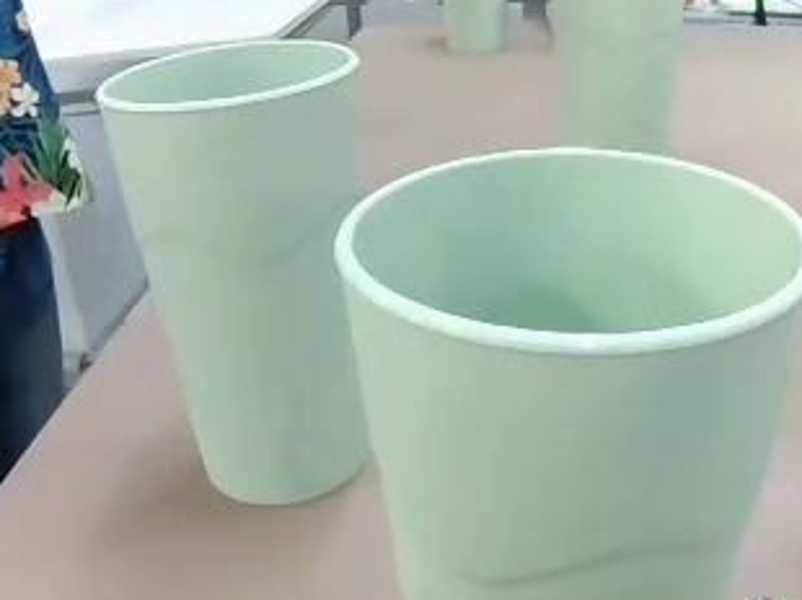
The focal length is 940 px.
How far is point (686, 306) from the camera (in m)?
0.203
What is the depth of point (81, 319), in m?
2.318
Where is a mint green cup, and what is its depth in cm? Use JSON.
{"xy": [482, 288], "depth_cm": 21.6}
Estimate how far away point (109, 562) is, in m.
0.340
